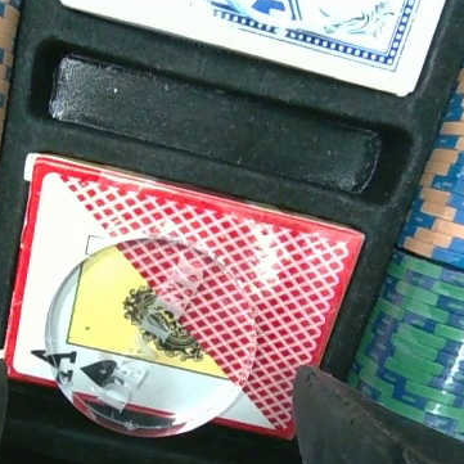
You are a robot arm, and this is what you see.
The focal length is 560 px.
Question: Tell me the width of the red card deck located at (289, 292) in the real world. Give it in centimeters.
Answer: Around 8.9 cm across.

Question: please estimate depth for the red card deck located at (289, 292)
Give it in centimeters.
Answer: Its depth is about 15.4 cm.

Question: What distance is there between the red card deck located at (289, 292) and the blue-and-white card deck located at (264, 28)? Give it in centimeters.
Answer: Approximately 6.8 cm.

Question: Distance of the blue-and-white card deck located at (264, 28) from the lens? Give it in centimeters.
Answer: I'd estimate 13.5 cm.

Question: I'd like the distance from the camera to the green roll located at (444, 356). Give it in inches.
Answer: Close to 5.5 in.

